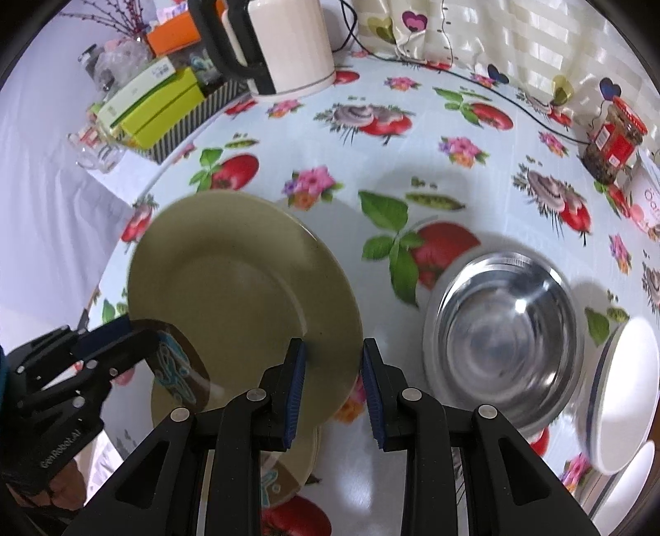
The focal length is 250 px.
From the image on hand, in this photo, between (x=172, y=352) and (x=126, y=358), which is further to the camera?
(x=172, y=352)

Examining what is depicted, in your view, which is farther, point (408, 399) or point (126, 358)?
point (126, 358)

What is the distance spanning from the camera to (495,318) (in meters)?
0.16

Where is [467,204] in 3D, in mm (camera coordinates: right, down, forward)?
(124, -69, 197)

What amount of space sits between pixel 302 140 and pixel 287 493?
331 mm

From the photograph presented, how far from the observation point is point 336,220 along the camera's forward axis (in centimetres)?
21.3

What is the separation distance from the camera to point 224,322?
132 mm

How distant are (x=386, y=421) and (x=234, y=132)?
373 mm

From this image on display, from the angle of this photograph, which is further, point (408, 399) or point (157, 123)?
point (157, 123)

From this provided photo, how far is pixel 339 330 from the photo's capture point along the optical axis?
0.12 meters

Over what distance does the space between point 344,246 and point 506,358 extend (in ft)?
0.51

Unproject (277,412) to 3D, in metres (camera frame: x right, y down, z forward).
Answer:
(-0.016, 0.042, 0.072)

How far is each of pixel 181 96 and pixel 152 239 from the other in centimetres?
37.9

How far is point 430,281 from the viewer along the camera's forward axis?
0.18m

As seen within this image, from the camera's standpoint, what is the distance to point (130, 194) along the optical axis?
31.2 cm

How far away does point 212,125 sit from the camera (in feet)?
1.04

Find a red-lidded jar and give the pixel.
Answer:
(615, 140)

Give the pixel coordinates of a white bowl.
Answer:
(623,391)

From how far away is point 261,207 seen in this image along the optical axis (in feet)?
0.34

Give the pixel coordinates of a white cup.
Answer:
(647, 198)

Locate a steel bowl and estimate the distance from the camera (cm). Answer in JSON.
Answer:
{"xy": [503, 333], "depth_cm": 15.6}
